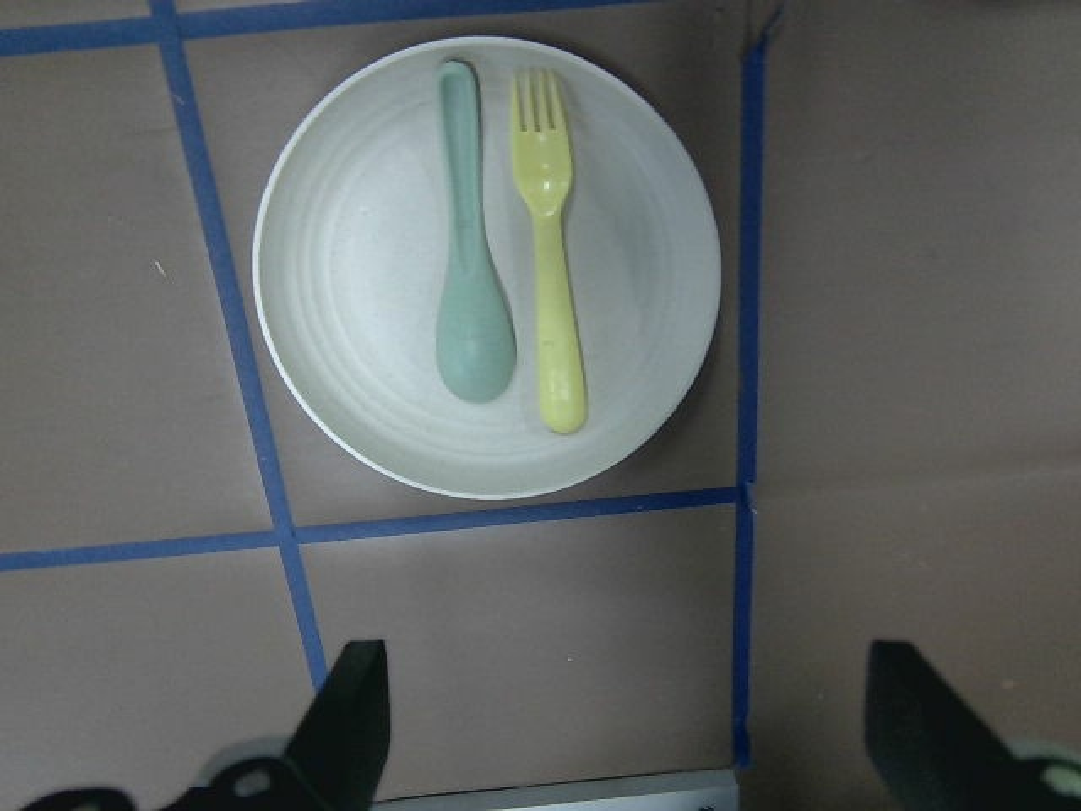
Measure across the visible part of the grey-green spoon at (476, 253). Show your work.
Actual size: about 13.8 cm
Edges: (476, 83), (476, 401)
Size in pixels = 401 - 83 = 318 px
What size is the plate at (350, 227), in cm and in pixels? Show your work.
Actual size: about 20.2 cm
Edges: (320, 103), (651, 434)
Size in pixels = sqrt((651 - 320)^2 + (434 - 103)^2) = 468 px
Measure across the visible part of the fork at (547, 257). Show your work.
Actual size: about 15.7 cm
Edges: (536, 69), (558, 432)
Size in pixels = sqrt((558 - 536)^2 + (432 - 69)^2) = 364 px
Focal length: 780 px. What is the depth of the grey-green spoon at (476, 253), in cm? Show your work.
Depth = focal length * actual size / size in pixels = 780 * 13.8 / 318 = 33.8 cm
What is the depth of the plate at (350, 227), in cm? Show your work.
Depth = focal length * actual size / size in pixels = 780 * 20.2 / 468 = 33.7 cm
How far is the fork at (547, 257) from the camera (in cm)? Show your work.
Depth = focal length * actual size / size in pixels = 780 * 15.7 / 364 = 33.6 cm
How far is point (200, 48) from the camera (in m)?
0.310
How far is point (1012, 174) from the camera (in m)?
0.346
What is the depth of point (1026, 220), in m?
0.354
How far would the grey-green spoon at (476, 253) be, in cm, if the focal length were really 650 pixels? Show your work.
Depth = focal length * actual size / size in pixels = 650 * 13.8 / 318 = 28.2 cm
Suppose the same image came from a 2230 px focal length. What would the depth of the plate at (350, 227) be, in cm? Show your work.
Depth = focal length * actual size / size in pixels = 2230 * 20.2 / 468 = 96.3 cm
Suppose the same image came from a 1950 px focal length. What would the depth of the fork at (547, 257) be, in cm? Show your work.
Depth = focal length * actual size / size in pixels = 1950 * 15.7 / 364 = 84.1 cm
